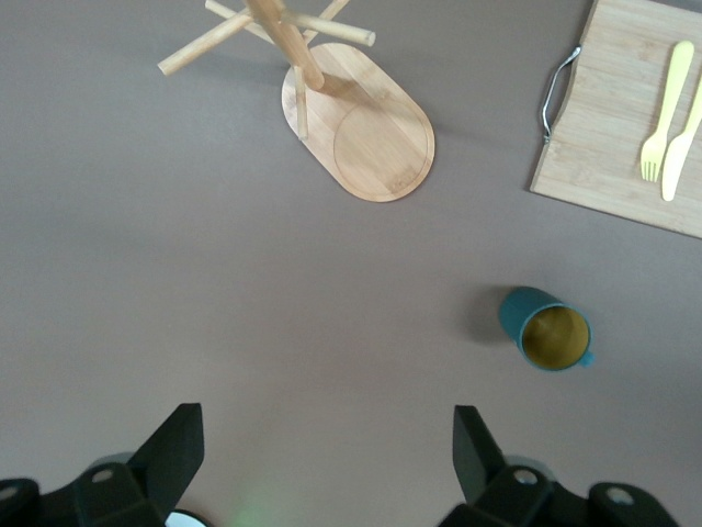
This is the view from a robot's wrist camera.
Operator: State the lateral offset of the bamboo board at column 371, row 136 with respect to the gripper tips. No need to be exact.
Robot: 0.03 m right
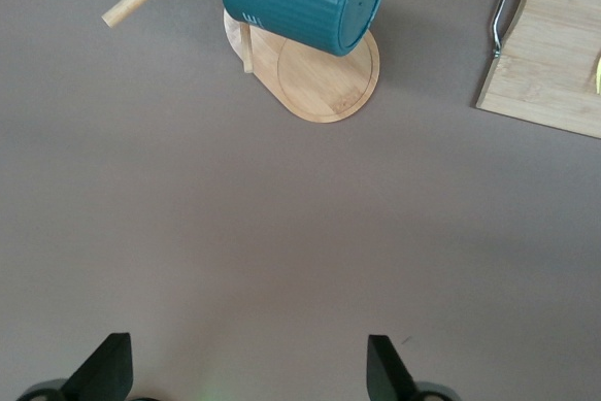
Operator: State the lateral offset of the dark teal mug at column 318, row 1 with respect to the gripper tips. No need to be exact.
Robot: 0.04 m right
